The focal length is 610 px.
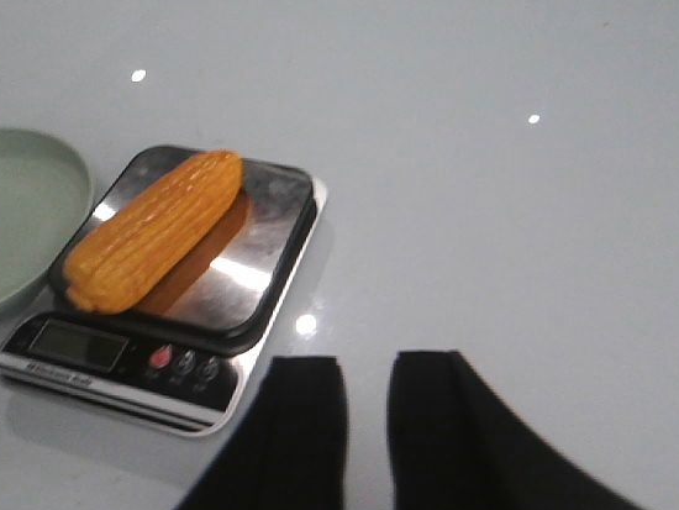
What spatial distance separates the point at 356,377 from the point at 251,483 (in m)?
0.285

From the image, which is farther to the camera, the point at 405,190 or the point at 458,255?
the point at 405,190

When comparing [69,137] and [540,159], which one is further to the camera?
[69,137]

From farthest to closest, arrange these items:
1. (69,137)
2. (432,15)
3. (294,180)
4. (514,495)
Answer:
(432,15)
(69,137)
(294,180)
(514,495)

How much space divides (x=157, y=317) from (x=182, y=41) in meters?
0.360

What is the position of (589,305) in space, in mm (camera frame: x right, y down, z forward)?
(159, 32, 387)

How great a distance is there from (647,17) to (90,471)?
24.51 inches

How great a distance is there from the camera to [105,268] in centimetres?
32.8

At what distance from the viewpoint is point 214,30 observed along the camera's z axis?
620 millimetres

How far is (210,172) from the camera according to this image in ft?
1.228

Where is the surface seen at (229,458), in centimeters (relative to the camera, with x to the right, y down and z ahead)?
(-1.6, 2.9, 8.8)

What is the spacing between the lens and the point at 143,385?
341 millimetres

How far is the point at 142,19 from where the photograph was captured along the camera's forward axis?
0.641 meters

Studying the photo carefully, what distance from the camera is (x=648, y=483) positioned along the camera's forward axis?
318 millimetres

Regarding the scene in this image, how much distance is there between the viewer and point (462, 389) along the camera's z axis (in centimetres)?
10.1

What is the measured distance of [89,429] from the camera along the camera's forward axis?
352 millimetres

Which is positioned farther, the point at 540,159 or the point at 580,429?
the point at 540,159

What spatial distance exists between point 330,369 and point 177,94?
1.618 feet

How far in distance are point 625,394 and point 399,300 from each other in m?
0.142

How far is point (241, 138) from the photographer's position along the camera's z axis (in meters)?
0.506

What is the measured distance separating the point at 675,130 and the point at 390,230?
0.842ft

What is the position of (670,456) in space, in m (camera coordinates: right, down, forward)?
(0.176, 0.107, 0.326)

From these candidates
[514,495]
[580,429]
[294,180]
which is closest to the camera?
[514,495]
